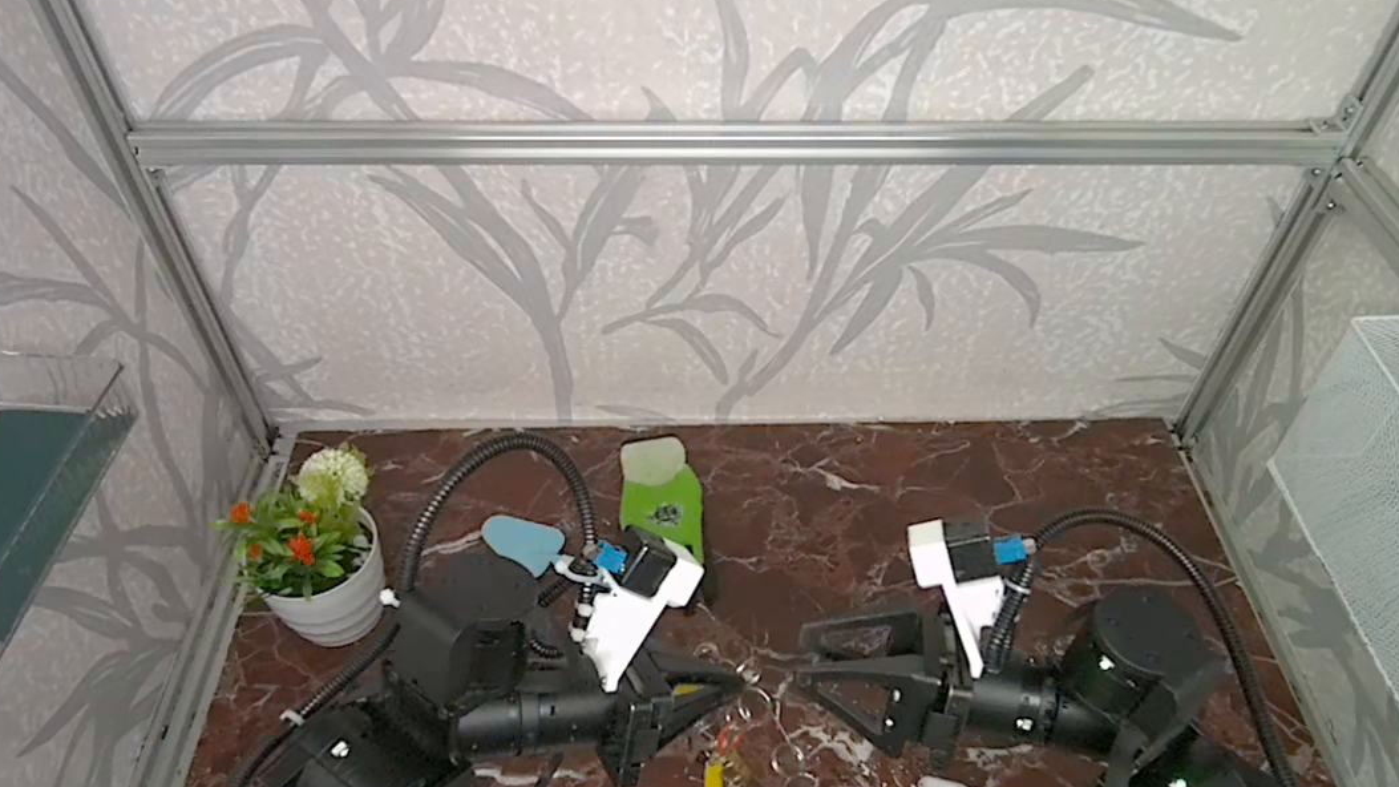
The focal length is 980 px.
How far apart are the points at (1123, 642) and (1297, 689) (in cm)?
68.5
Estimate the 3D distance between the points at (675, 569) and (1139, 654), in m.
0.256
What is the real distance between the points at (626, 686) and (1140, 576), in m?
0.750
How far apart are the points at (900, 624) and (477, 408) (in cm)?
78.0
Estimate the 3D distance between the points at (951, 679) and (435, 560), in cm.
68.6
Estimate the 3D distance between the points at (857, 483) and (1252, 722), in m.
0.655
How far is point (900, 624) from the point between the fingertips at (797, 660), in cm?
7.0
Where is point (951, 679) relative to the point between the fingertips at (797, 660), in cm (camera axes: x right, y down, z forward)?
8.7, 0.6, -4.2
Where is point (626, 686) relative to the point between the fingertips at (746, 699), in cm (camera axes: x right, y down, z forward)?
-7.4, -2.0, -6.5
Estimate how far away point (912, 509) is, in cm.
116.0
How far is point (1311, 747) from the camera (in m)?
0.960
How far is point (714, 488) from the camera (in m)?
1.172
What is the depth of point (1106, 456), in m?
1.204
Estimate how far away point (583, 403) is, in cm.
125.0
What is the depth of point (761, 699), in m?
0.647
